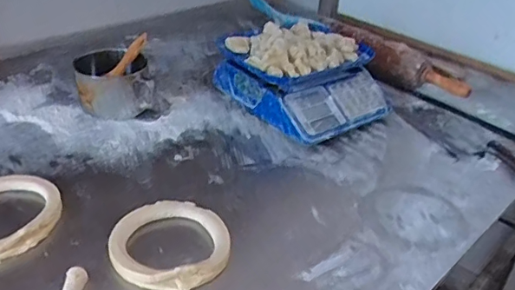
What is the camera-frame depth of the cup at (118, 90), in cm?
103.6
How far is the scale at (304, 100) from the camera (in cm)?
110.5
